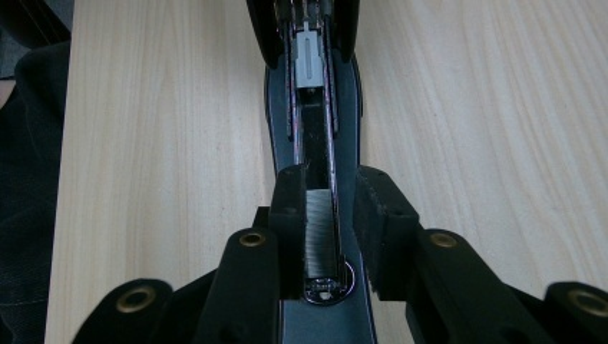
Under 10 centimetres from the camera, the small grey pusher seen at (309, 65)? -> No
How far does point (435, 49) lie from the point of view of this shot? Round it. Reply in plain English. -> Close to 18 centimetres.
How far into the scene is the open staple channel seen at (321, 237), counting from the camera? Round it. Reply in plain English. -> I'd estimate 11 centimetres.
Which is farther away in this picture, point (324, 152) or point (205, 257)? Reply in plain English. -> Point (205, 257) sits farther back.
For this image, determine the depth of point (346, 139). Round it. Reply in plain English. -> Maybe 16 centimetres.
